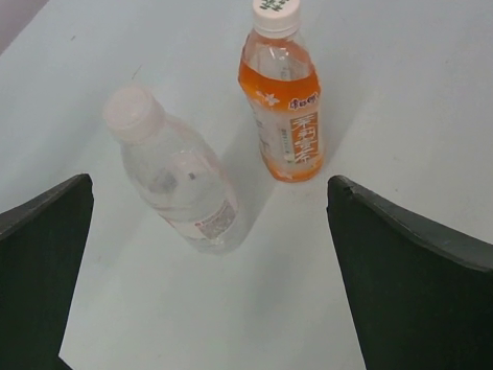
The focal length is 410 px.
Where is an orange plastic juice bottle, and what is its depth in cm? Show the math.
Position in the image: (280, 83)
Endpoints: (246, 94), (316, 76)
Size in the image = sqrt((316 - 246)**2 + (94 - 76)**2) = 72 px
True size ~ 5.2 cm
Depth = focal length * true size / size in the image = 410 * 5.2 / 72 = 29.6 cm
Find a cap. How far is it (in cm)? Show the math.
Position in the image: (277, 2)
Endpoints: (254, 12), (299, 12)
Size in the image = 299 - 254 = 45 px
True size ~ 2.7 cm
Depth = focal length * true size / size in the image = 410 * 2.7 / 45 = 24.6 cm
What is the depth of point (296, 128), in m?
0.315
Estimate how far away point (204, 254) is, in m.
0.407
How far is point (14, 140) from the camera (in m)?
0.542
